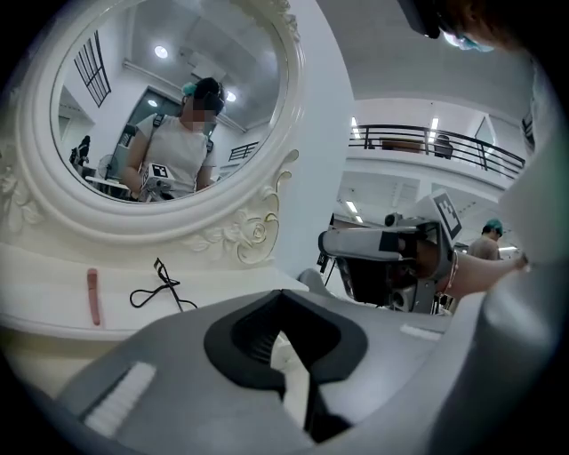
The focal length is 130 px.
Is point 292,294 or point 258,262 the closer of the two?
point 292,294

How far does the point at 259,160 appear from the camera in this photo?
0.827 feet

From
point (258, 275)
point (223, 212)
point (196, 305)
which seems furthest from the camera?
point (258, 275)

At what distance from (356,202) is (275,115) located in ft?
14.911

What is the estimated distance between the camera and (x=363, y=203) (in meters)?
3.964

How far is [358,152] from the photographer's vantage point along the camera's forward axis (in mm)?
2399

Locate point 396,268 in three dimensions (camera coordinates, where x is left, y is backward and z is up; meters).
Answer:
(-0.116, -0.110, -0.044)

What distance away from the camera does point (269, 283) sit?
28.8cm

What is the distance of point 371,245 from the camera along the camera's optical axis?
106 mm

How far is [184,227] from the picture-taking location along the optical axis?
17.7 cm

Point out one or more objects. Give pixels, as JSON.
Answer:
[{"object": "mirror", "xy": [161, 116]}]

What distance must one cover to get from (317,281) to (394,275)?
2.156 ft

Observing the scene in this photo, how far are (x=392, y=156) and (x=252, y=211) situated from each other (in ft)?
9.256

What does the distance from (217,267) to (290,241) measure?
280mm

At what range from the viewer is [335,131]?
0.561 meters

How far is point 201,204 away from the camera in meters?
0.188

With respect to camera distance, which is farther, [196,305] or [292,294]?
[196,305]

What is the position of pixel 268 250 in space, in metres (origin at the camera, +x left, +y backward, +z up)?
(0.035, -0.344, -0.063)
